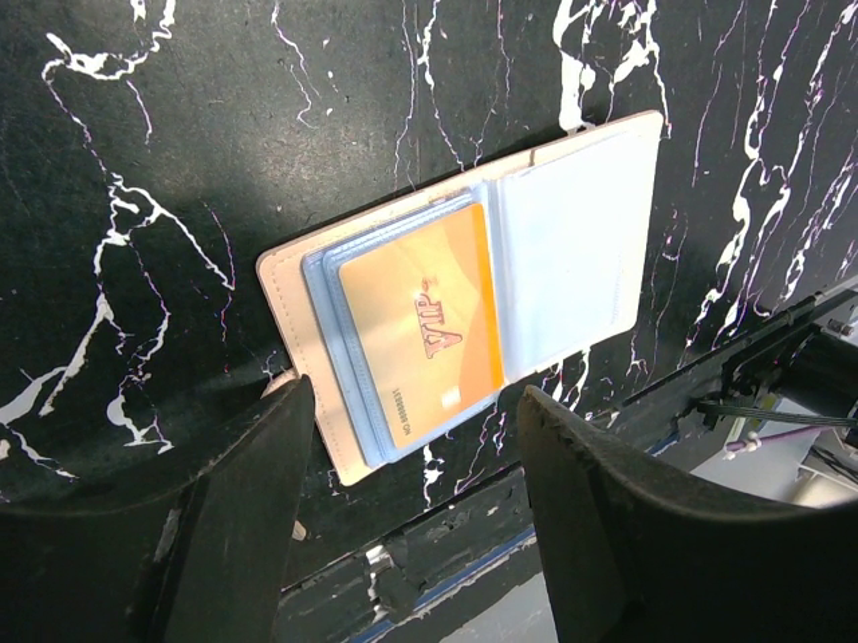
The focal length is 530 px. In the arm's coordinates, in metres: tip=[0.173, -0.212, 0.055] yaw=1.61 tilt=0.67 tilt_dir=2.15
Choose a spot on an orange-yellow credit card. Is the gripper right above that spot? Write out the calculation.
Orange-yellow credit card: pixel (418, 291)
Going straight down, the gripper lands at: (357, 339)
Error right in the picture ≈ 0.023 m
Error up in the picture ≈ 0.011 m
Picture right, in the arm's axes = (cos(yaw), sin(yaw)) = (cos(1.61), sin(1.61)) = (-0.039, 0.999)
Picture up, in the arm's axes = (-sin(yaw), cos(yaw)) = (-0.999, -0.039)
Move = error right * picture right + error up * picture up = 0.023 * (-0.039, 0.999) + 0.011 * (-0.999, -0.039) = (-0.012, 0.023) m
Goal = tip + move = (0.173, -0.212) + (-0.012, 0.023) = (0.161, -0.189) m
Length of the move = sqrt((-0.012)^2 + 0.023^2) = 0.026 m
Lined up (within 0.02 m)? 0.026 >= 0.02, so no
